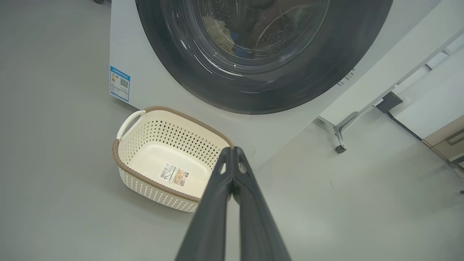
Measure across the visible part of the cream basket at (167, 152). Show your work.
Real size ≈ 24.4 cm
Edges: (144, 195), (188, 116)
Size in the image = √((188 - 144)² + (195 - 116)²) = 90 px
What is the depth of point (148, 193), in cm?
41.3
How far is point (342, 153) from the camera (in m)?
1.192
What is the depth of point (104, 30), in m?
0.886
